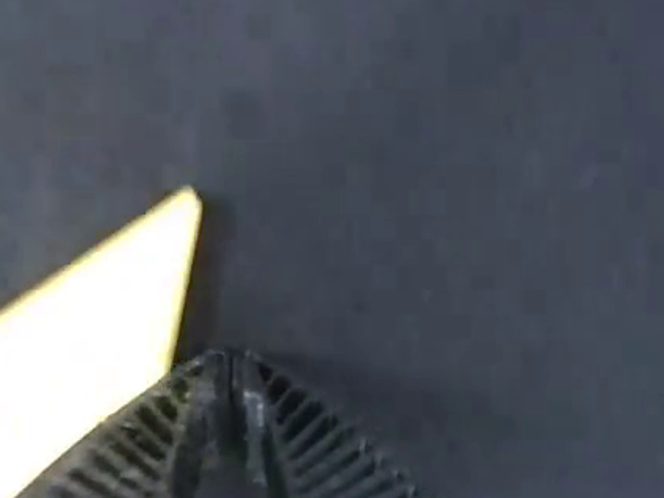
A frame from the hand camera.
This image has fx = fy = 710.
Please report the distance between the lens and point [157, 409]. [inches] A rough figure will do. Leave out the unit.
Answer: 4
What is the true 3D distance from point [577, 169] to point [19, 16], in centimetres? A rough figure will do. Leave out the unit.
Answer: 10
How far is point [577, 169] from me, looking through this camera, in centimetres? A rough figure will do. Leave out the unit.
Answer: 14
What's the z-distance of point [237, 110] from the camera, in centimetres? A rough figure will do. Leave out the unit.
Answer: 12
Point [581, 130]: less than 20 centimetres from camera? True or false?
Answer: True.
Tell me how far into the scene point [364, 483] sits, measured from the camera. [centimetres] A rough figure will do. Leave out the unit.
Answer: 9
